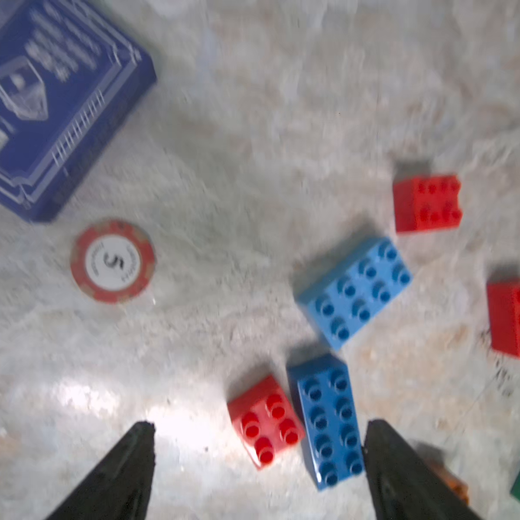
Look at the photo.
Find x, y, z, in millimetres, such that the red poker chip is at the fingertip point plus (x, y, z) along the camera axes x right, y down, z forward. [-76, -53, 56]
